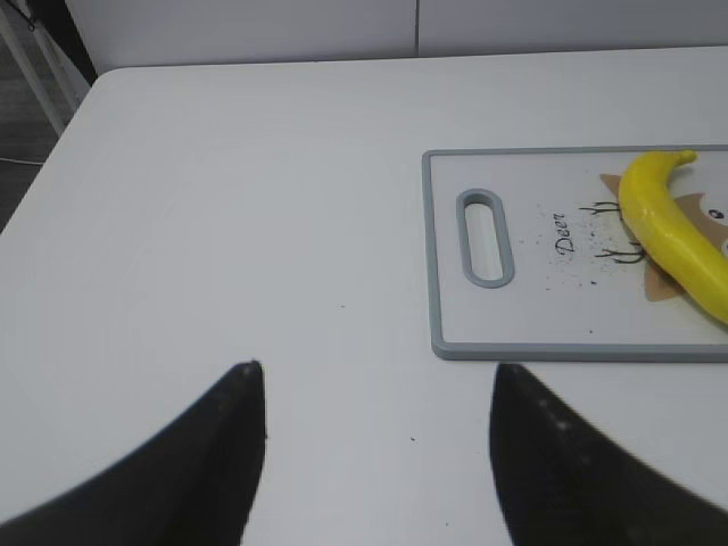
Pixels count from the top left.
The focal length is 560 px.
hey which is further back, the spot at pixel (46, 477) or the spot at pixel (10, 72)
the spot at pixel (10, 72)
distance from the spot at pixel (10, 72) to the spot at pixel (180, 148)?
200.6 centimeters
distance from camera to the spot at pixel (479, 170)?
52.9 centimeters
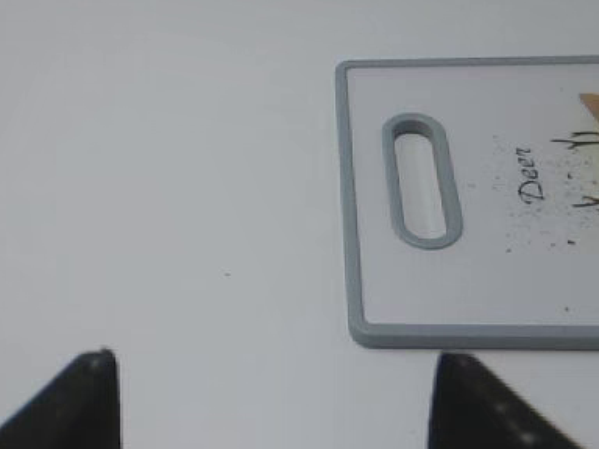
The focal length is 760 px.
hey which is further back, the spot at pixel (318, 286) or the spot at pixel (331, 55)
the spot at pixel (331, 55)
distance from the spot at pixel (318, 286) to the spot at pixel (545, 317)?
11.9 centimeters
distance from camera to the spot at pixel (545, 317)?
41.1 centimeters
